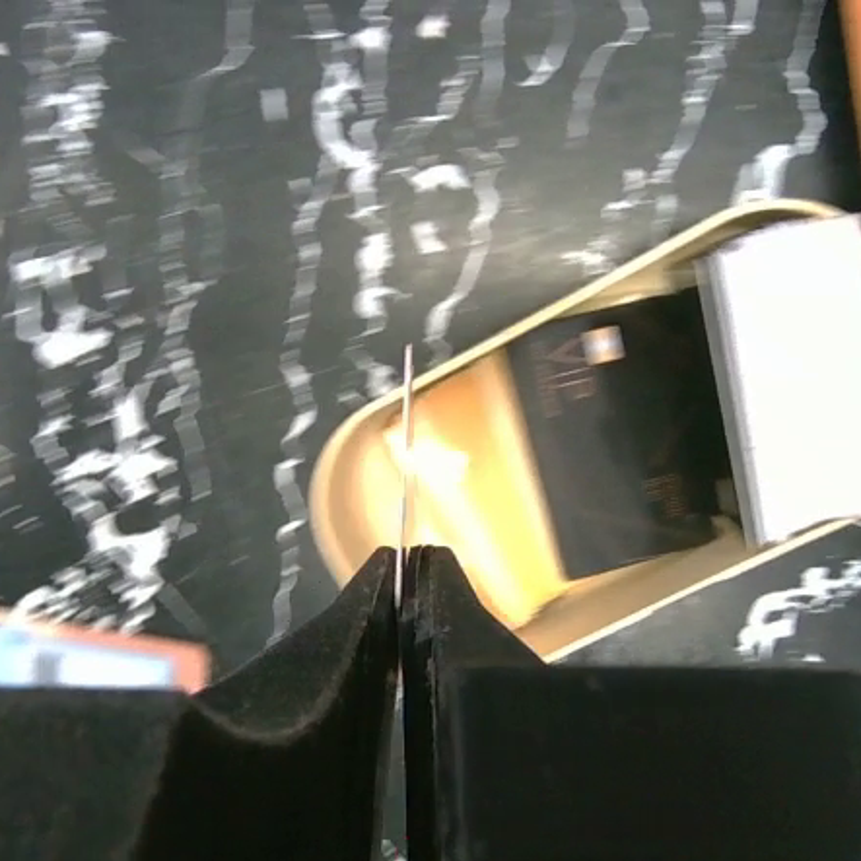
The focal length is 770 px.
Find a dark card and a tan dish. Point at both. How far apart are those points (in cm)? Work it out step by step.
Dark card: pixel (615, 387), depth ≈ 25.5 cm
Tan dish: pixel (477, 504), depth ≈ 26.8 cm
Offset across the image ≈ 6.0 cm
Depth offset = 26.8 − 25.5 = 1.3 cm
Distance = √(offset across the image² + depth offset²) = √(6.0² + 1.3²) = 6.1 cm
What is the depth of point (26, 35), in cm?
26.2
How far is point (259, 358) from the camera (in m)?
0.279
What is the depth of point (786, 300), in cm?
20.6
